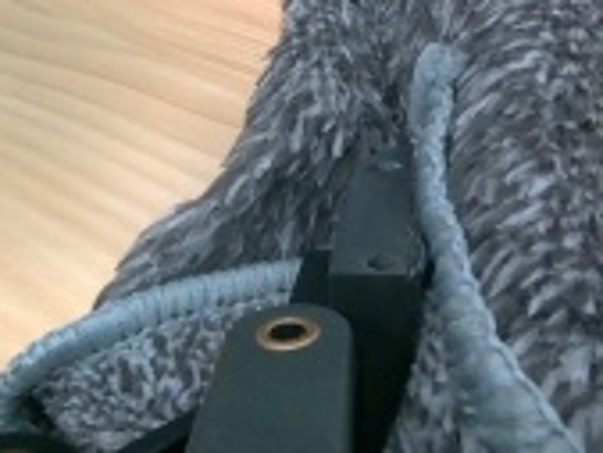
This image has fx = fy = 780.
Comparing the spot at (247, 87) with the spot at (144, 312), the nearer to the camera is the spot at (144, 312).
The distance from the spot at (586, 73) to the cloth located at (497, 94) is 1.2 cm.
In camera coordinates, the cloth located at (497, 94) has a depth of 8.7 cm.
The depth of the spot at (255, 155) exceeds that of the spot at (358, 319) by 3.2 cm.
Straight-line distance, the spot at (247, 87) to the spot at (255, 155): 12.0 cm.
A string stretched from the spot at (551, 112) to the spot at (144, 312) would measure 5.2 cm.
